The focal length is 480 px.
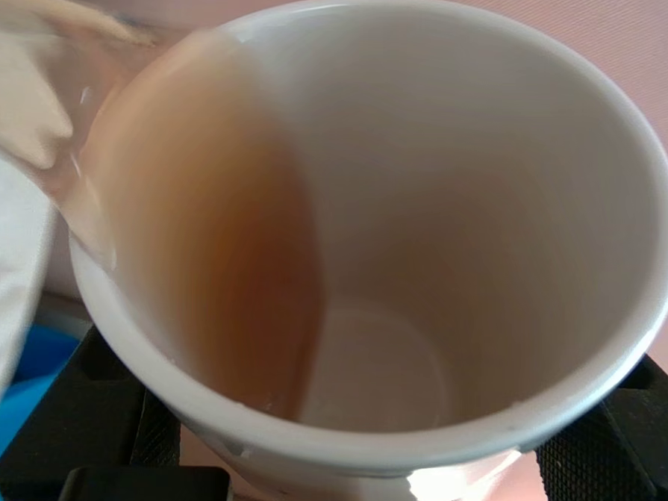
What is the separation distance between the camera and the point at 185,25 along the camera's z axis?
293 millimetres

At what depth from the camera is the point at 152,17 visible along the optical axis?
11.58 inches

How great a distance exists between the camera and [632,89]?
250 millimetres

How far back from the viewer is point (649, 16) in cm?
22.5

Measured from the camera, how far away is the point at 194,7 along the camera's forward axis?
0.939 feet

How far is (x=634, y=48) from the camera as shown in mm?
236

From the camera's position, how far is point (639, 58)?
23.9cm

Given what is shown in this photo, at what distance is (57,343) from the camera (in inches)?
18.16

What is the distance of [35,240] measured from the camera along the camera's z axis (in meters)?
0.249
